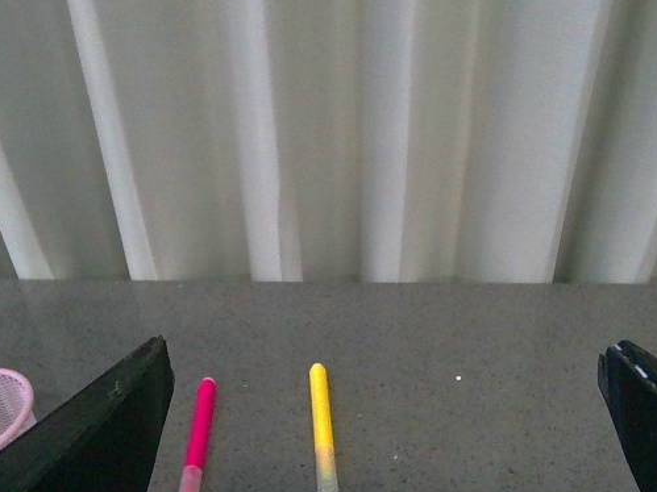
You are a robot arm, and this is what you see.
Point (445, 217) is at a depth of 25 inches.
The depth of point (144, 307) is 24 inches.
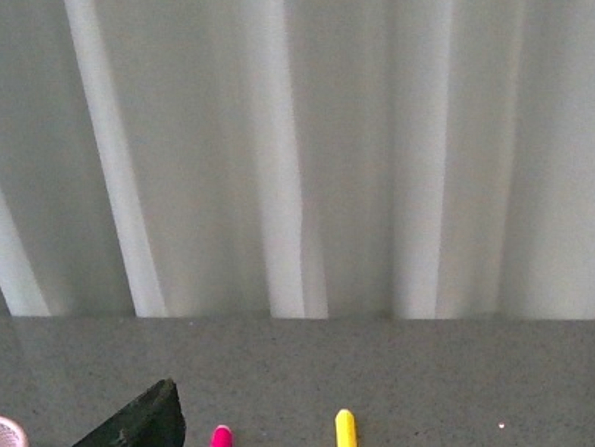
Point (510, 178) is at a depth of 23 inches.
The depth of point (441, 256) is 24 inches.
